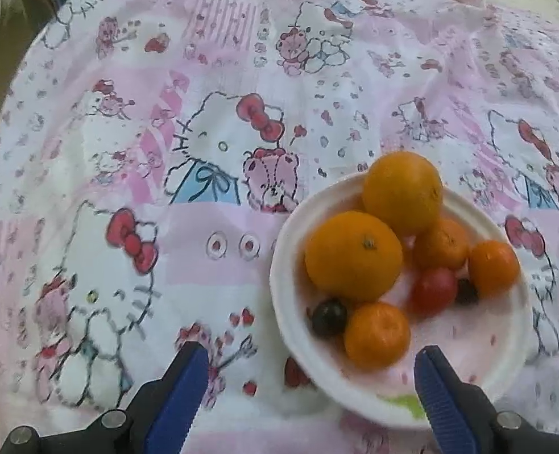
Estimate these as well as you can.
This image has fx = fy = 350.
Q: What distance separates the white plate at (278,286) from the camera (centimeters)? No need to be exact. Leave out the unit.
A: 22
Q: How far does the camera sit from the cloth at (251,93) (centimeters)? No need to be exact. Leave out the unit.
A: 32
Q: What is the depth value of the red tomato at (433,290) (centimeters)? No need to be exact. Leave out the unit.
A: 22
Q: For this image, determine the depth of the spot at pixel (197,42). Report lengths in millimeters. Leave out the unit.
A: 349
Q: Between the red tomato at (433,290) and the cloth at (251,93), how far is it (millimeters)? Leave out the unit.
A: 241
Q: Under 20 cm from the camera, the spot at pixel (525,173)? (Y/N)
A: N.
